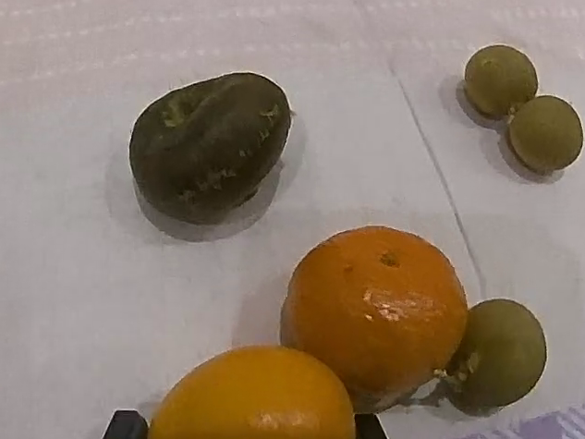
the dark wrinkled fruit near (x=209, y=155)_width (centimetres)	3.9
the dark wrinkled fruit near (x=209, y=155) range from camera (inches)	5.0
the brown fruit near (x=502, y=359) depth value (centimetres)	11.6
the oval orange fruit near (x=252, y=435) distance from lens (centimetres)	9.7
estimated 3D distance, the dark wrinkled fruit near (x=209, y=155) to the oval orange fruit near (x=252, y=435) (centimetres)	6.3
